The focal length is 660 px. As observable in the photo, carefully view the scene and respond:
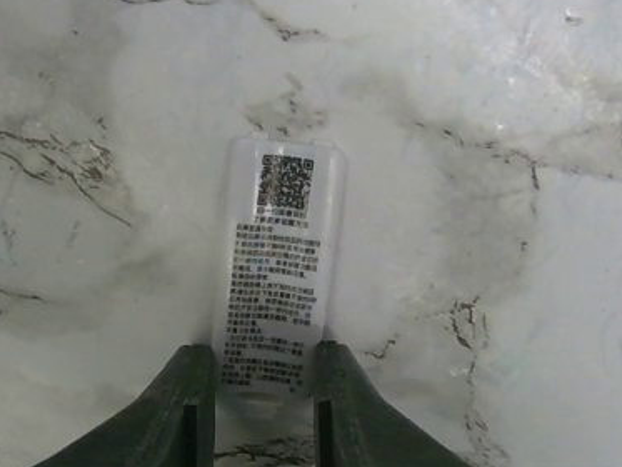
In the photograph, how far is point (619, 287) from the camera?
5.83 inches

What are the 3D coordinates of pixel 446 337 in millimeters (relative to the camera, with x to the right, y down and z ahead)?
(31, 24, 151)

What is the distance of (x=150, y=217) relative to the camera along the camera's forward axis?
0.141 meters

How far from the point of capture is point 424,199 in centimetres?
14.1

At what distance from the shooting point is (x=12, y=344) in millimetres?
148

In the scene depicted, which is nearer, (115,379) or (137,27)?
(137,27)

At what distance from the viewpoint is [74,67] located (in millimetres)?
131

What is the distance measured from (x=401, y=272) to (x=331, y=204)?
0.89 inches

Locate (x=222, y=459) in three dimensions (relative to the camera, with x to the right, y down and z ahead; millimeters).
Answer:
(-22, 56, 158)

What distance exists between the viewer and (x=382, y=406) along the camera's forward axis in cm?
10.1

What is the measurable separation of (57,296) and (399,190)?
3.12 inches

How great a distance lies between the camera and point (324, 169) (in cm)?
13.7

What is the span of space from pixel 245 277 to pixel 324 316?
0.063 ft

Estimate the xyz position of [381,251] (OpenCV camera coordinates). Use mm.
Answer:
(15, 4, 144)

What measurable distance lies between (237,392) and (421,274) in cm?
5.0

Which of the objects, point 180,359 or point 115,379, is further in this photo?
point 115,379

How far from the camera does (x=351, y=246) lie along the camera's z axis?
0.143 meters

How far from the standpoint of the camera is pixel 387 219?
14.2cm

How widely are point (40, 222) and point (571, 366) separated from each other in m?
0.125

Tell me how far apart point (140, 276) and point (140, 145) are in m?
0.029
